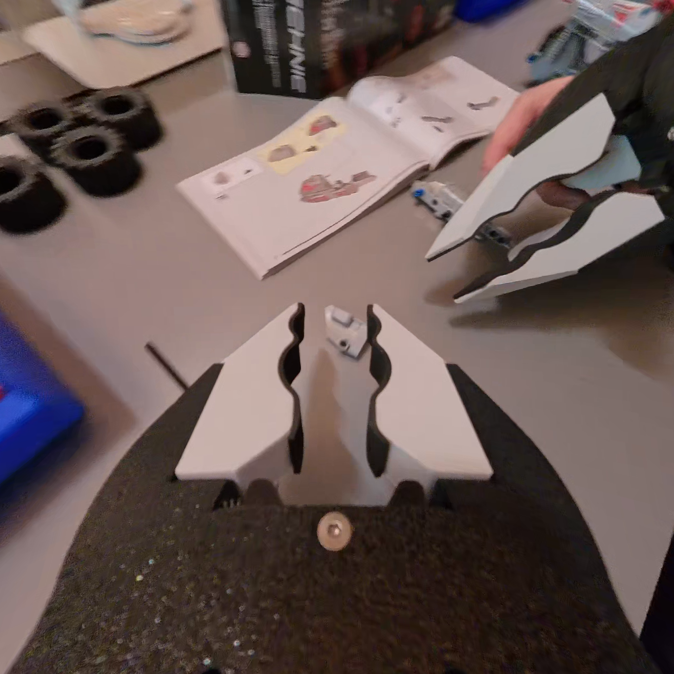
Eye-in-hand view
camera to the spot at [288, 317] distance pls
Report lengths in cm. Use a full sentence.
Along the camera's viewing axis, the spot at [288, 317] is 12.1 centimeters out.

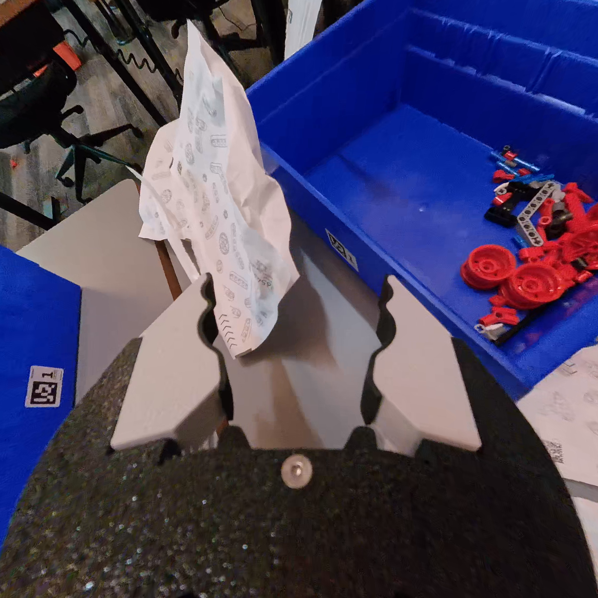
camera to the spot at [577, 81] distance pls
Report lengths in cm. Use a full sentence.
Along the camera's viewing axis, the spot at [577, 81] is 17.8 centimeters out.

